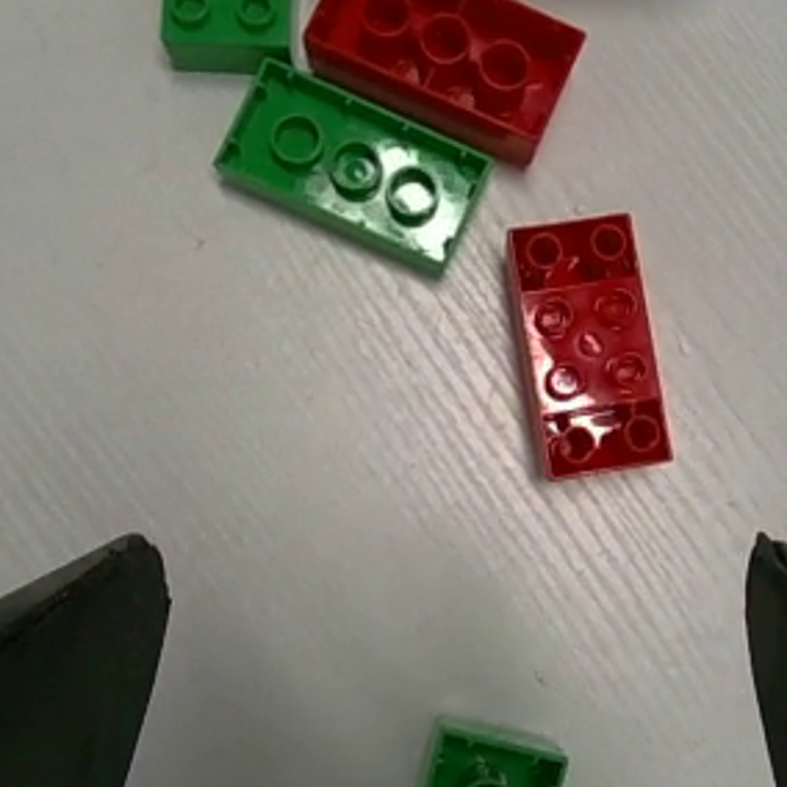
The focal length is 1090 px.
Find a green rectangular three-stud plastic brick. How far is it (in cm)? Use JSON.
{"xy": [311, 148], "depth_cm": 27.8}
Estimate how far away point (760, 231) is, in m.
0.294
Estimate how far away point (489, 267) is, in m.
0.287
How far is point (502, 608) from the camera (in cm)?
28.1
